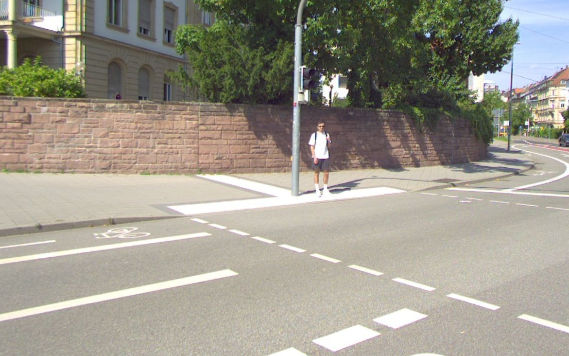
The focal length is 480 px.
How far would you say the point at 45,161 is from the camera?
15054 mm

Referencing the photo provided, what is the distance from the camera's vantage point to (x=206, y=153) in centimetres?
1618

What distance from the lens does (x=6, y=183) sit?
40.5ft

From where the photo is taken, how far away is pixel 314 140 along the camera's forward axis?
1227 cm

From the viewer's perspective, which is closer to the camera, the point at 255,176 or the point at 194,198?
the point at 194,198

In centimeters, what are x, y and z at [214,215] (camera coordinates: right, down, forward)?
(-135, 68, 951)

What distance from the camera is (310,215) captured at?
9404 mm

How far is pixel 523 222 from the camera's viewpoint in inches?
337

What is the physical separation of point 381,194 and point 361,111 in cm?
638

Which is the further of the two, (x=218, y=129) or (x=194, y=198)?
(x=218, y=129)

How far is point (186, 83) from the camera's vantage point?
1584 centimetres

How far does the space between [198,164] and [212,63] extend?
11.5 feet

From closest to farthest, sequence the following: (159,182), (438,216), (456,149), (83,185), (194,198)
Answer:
(438,216) → (194,198) → (83,185) → (159,182) → (456,149)

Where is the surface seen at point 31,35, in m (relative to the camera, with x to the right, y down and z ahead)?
(-14.08, -7.63, 26.85)

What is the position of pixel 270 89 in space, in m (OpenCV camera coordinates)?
(-0.44, -2.77, 15.48)

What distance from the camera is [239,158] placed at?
54.4 feet

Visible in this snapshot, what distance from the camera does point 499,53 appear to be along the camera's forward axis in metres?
31.8

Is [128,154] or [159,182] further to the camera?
[128,154]

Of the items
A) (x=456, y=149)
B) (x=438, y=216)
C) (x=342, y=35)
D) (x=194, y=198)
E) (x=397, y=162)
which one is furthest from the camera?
(x=456, y=149)

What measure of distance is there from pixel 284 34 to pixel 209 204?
8180 mm

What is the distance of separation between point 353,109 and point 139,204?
34.4ft

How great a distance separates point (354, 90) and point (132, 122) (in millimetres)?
9068

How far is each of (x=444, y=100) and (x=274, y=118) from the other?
10.5 meters
